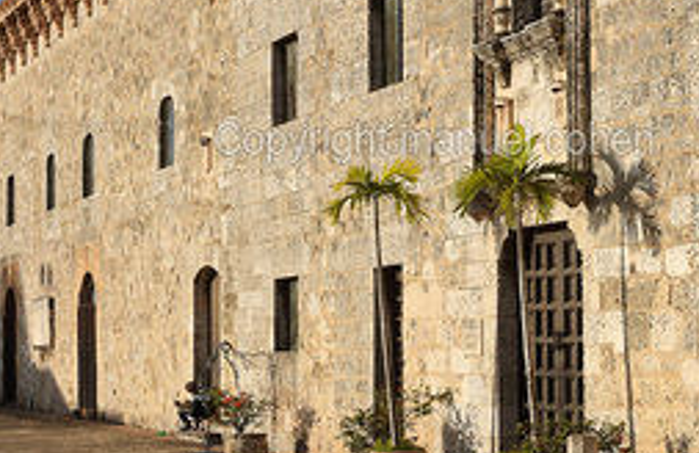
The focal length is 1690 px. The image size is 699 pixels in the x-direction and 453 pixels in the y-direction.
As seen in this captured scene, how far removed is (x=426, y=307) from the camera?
1742cm

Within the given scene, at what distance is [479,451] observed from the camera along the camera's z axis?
53.4 feet

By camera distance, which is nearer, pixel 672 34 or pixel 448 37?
pixel 672 34

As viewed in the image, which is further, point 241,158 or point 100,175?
point 100,175

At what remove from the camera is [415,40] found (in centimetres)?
1761

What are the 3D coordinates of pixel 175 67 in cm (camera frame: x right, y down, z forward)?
(-260, -238, 2534)

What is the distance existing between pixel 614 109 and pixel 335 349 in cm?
654

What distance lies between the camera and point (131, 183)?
27522mm

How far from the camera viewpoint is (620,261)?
13781 mm

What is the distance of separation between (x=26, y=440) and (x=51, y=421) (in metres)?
4.75

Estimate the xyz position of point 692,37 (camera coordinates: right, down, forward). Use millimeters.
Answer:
(2644, -1459, 12866)

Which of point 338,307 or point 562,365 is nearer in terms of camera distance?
point 562,365

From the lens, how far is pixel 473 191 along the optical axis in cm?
1461

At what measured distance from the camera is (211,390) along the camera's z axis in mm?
22678

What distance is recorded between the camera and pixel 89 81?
99.0 ft

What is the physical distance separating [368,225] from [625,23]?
5556mm

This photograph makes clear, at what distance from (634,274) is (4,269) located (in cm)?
2468

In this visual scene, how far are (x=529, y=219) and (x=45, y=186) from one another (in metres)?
19.4

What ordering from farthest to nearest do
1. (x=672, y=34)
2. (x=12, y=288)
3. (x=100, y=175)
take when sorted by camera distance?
(x=12, y=288) → (x=100, y=175) → (x=672, y=34)

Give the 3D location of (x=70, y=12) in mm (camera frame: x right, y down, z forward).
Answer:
(-5180, -3984, 31498)

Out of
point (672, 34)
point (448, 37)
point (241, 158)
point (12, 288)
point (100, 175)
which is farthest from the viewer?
point (12, 288)

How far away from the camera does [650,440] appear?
13374 millimetres

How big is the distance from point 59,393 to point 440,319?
16.4 metres
